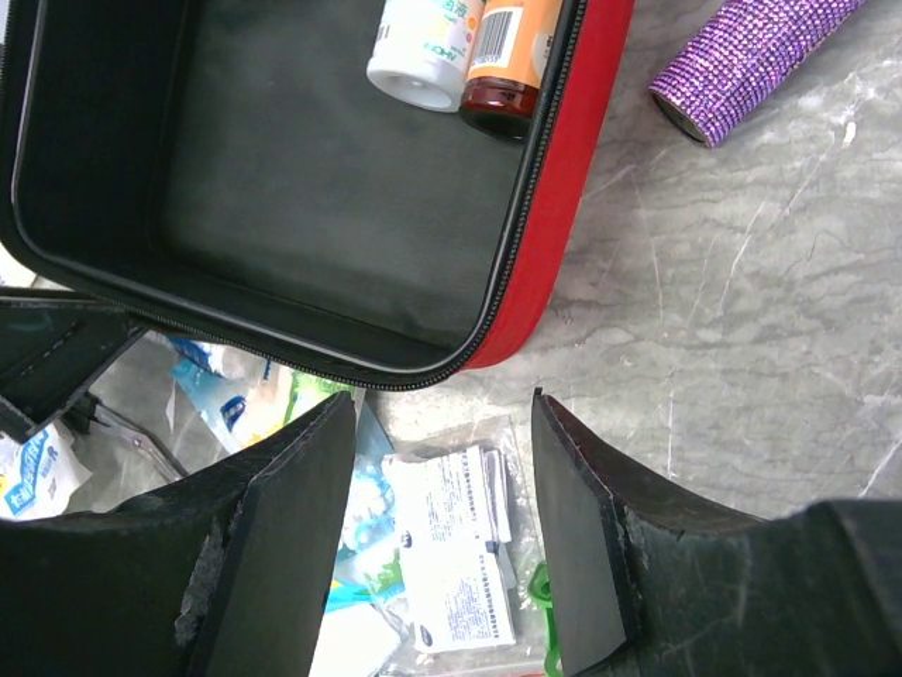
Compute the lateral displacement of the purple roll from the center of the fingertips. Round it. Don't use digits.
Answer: right by eleven centimetres
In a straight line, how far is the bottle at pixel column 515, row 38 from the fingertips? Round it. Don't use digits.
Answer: fifteen centimetres
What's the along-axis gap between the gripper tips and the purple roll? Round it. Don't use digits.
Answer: thirteen centimetres
